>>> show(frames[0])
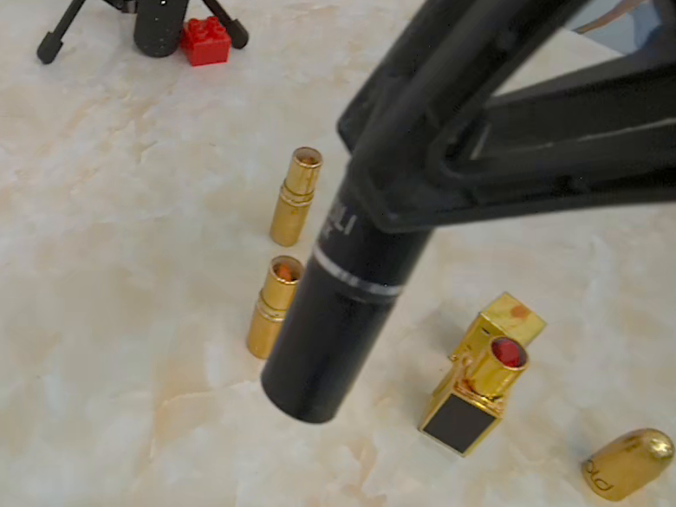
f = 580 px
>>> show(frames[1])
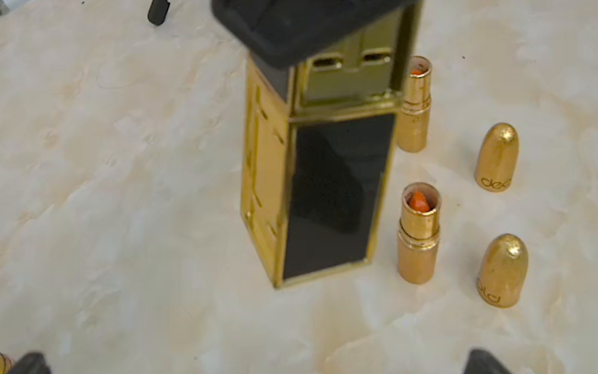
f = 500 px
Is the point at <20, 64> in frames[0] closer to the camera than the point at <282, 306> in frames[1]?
No
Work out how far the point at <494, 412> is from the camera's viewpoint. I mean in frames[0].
0.287 m
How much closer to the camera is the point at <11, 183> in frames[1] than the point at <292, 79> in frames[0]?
0.147 m
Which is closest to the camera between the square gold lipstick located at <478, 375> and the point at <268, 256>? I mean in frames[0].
The square gold lipstick located at <478, 375>
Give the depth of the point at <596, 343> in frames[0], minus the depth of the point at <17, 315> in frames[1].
0.099 m
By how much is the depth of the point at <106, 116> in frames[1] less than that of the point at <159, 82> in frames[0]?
0.077 m
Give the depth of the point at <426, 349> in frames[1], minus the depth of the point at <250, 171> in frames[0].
-0.146 m
